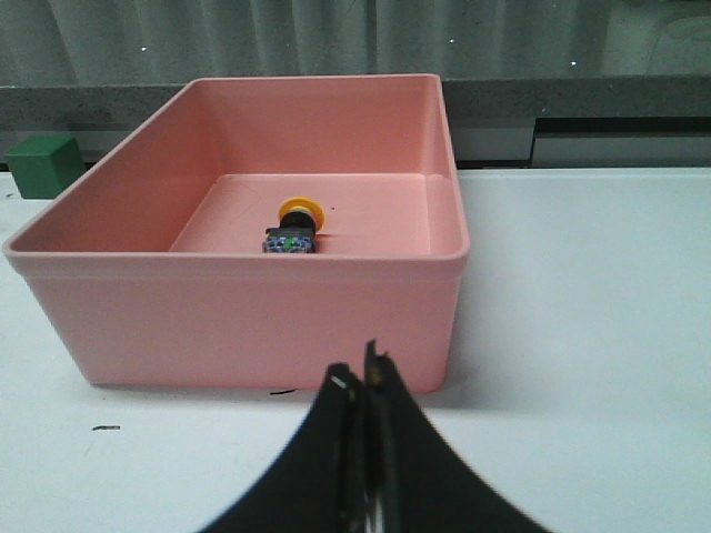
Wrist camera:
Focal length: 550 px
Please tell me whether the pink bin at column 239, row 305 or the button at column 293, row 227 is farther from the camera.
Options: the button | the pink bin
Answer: the button
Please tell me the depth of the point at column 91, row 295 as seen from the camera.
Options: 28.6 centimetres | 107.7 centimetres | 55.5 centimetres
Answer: 28.6 centimetres
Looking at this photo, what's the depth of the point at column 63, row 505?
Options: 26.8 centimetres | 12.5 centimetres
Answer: 26.8 centimetres
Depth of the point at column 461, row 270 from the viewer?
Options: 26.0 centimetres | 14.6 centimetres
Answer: 26.0 centimetres
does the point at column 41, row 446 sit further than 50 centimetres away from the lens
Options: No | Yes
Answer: No
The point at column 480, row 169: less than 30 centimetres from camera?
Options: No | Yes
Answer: No
